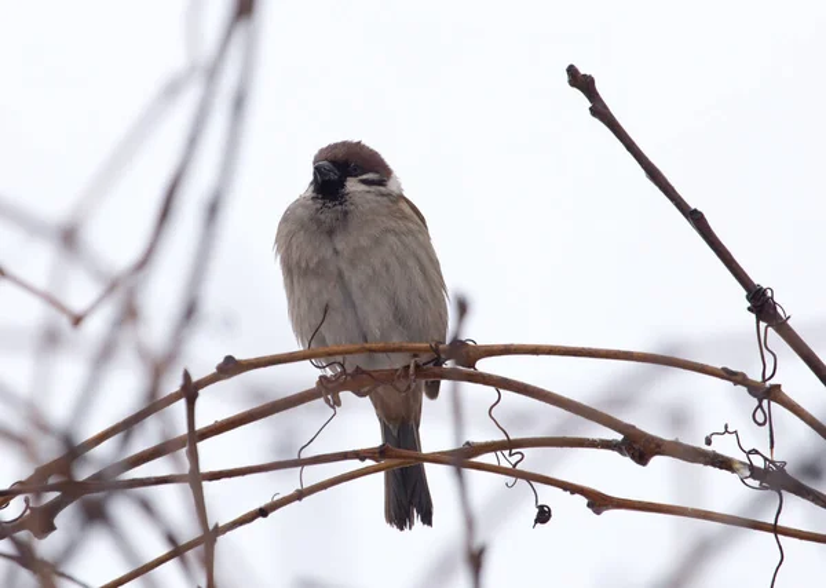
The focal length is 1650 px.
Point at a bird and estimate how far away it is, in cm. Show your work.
Position in the image: (366, 292)
Opposite edges: (333, 143), (424, 523)
Size in the image = sqrt((424 - 333)^2 + (523 - 143)^2) = 391 px
Actual size: about 13.0 cm
Depth = focal length * actual size / size in the image = 1650 * 13.0 / 391 = 54.9 cm
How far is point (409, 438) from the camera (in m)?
0.589
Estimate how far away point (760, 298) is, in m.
0.327
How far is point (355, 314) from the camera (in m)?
0.543
